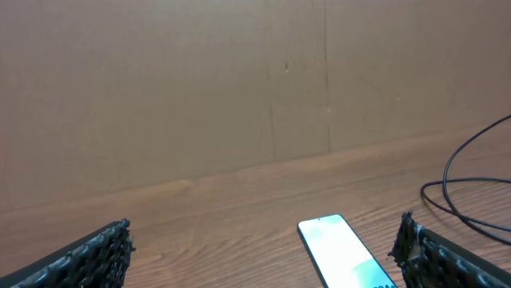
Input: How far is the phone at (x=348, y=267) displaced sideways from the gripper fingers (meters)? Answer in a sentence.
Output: The side offset from the fingertips to the phone at (x=348, y=267) works out to 0.12 m to the right.
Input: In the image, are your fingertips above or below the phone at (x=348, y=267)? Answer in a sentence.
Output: The fingertips appear above the phone at (x=348, y=267) in the image.
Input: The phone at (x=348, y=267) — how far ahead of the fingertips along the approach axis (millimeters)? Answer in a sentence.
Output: Looking down the gripper's axis, the fingertips are behind the phone at (x=348, y=267) by 153 mm.
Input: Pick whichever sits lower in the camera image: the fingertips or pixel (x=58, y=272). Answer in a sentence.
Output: Pixel (x=58, y=272) is lower in the camera image.
